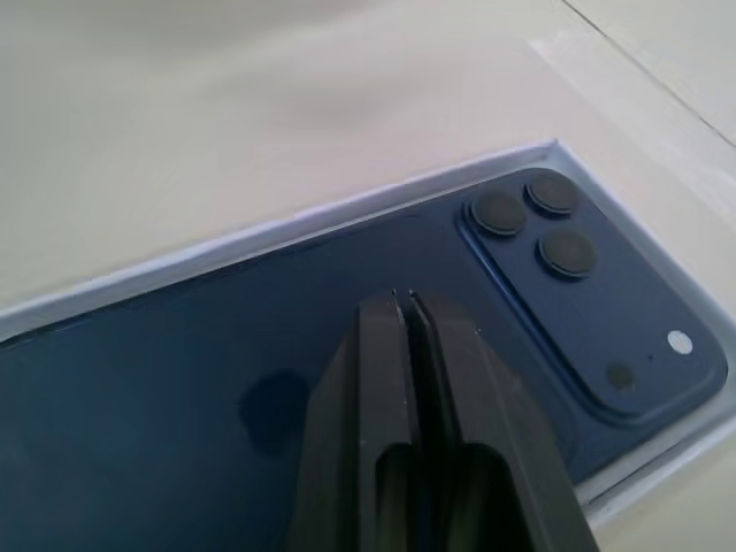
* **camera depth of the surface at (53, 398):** 9cm
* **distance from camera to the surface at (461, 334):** 7cm
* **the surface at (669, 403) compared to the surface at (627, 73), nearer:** the surface at (669, 403)
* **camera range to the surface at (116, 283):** 12cm
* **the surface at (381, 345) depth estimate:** 7cm
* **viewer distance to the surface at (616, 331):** 11cm
